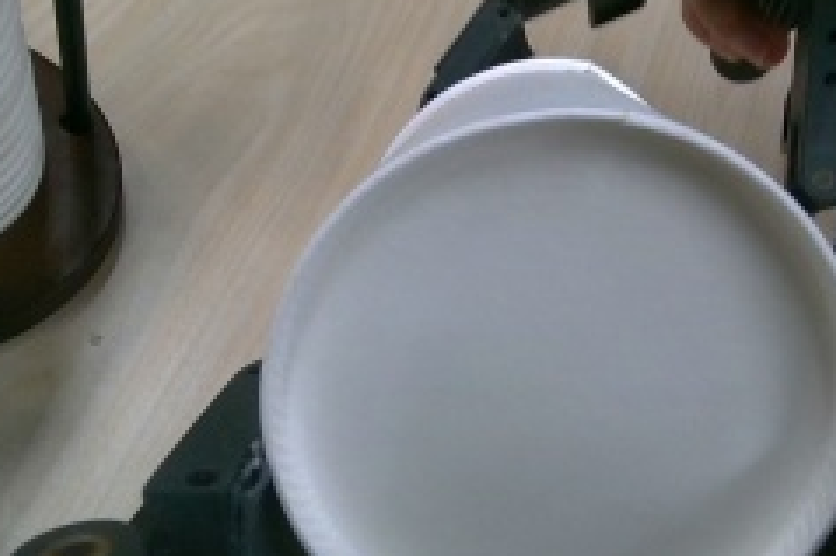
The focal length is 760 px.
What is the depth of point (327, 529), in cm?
7.5
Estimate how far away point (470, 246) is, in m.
0.071
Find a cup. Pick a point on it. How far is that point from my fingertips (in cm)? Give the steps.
Where the fingertips would meet: at (530, 403), depth ≈ 11.4 cm
Cup: at (564, 389), depth ≈ 7.3 cm
Forward = object depth − fingertip depth = 7.3 − 11.4 = -4.1 cm
Right of the fingertips ≈ 0.0 cm
Down from the fingertips ≈ -0.4 cm
Distance = √(forward² + right² + down²) = √((-4.1)² + 0.0² + (-0.4)²) = 4.1 cm
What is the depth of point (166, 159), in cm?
24.1
